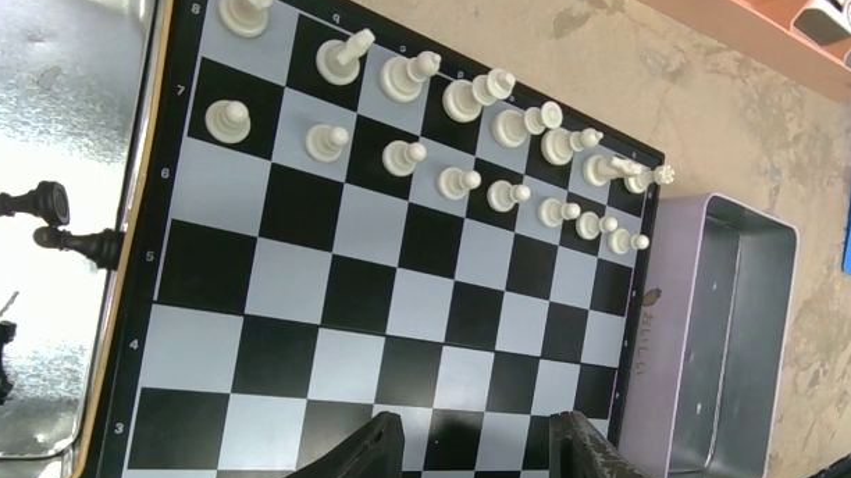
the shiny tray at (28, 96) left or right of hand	Left
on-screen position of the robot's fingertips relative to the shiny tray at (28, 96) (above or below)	Below
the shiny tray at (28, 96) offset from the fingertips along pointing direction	116 millimetres
